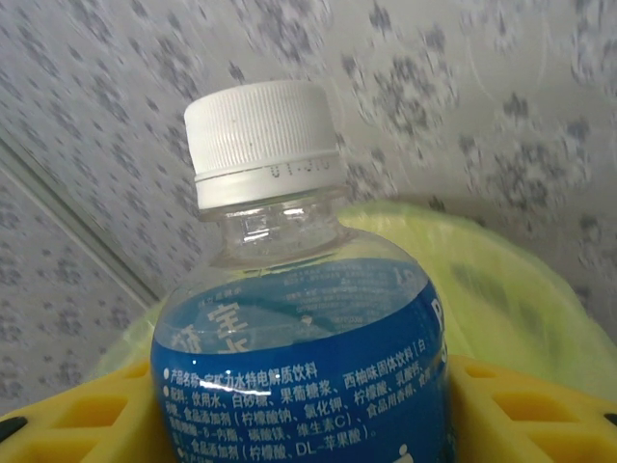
Of the spot at pixel (382,249) and the spot at pixel (11,275), the camera is farther from the spot at pixel (11,275).
Measured from the camera, the spot at pixel (37,319) is 24 in away.
Of the spot at pixel (173,309) and the spot at pixel (443,85), the one with the larger depth is the spot at pixel (443,85).
The camera sees the spot at pixel (544,133) at a depth of 8 in.
The real-world distance between the spot at pixel (173,309) and the spot at pixel (358,179) is approximately 9 in.
